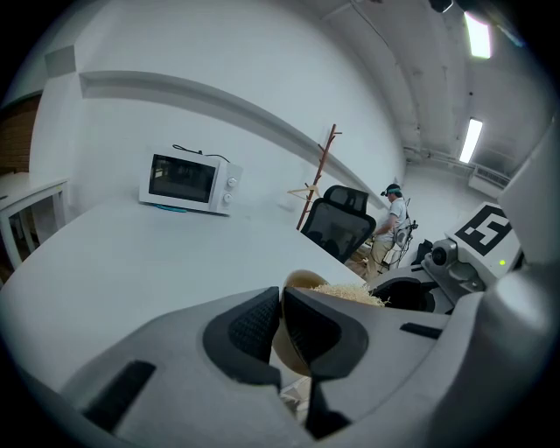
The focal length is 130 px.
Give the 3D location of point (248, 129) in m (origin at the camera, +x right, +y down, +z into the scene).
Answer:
(-0.252, -0.751, 0.899)

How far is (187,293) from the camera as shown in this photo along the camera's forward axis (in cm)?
19.7

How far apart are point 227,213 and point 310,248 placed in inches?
16.80

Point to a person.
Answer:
(391, 223)

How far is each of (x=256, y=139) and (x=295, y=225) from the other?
1001mm

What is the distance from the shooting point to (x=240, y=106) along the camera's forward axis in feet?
2.536

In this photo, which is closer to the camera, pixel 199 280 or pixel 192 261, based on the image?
pixel 199 280

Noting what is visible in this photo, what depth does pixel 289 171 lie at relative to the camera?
48.71 inches

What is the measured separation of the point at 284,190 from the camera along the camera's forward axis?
4.258 ft

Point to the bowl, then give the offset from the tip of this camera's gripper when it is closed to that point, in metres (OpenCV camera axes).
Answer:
[302, 283], offset (0.018, 0.015, 0.034)

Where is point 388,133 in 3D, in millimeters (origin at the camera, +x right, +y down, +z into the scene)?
(1959, -1643, 1714)

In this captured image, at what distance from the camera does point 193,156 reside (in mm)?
447

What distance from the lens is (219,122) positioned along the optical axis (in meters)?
0.776

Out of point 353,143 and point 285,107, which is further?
point 353,143

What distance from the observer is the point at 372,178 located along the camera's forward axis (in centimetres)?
185.3

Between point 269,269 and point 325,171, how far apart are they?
57.04 inches

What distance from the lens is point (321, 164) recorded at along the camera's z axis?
1.145m

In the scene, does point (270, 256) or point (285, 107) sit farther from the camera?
point (285, 107)

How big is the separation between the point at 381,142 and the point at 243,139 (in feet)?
7.278
